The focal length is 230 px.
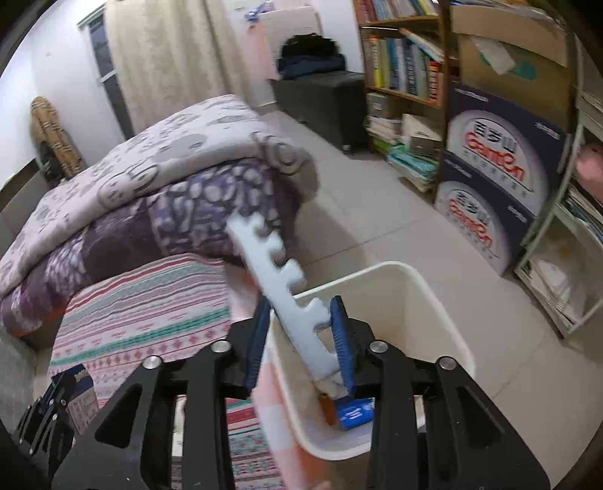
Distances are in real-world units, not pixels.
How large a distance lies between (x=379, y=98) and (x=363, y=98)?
10.8cm

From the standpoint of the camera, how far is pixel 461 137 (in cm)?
50.1

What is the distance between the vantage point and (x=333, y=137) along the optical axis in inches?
44.83

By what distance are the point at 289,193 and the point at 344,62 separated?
142.4 centimetres

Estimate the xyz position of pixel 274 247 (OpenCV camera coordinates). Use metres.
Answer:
(-0.018, 0.001, 0.152)

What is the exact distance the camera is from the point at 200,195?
430 mm

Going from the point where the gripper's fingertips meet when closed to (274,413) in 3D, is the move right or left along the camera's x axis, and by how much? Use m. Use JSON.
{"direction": "left", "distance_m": 0.031}

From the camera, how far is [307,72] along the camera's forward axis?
1.256 m

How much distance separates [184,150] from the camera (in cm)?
43.9

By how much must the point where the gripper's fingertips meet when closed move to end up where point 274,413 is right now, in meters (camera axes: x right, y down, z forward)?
(-0.032, 0.152, 0.083)

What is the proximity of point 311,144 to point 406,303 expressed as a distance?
119.0 centimetres

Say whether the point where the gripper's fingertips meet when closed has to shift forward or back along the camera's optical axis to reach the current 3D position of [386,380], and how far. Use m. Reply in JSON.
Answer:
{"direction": "back", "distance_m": 0.070}

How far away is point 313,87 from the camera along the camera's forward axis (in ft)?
3.343

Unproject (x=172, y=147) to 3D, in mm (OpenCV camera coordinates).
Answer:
(-318, -241, 471)

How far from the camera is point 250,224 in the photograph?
0.159 meters

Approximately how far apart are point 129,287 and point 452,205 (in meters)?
0.925

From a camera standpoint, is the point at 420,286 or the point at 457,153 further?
the point at 457,153

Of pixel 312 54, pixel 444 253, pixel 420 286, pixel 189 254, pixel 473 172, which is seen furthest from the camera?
pixel 312 54

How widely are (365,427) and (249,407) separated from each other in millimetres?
277

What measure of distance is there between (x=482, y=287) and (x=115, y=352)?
88.2cm

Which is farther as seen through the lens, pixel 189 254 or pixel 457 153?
pixel 457 153

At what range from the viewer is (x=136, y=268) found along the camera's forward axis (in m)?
0.435

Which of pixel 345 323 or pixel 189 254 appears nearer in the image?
pixel 345 323

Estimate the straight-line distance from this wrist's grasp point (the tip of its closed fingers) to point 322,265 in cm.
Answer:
55.6

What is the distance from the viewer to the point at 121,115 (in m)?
1.596

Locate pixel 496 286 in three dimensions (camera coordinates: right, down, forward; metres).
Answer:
(0.574, 0.119, 0.496)

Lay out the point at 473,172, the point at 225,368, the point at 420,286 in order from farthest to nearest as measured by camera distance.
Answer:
the point at 473,172 → the point at 420,286 → the point at 225,368
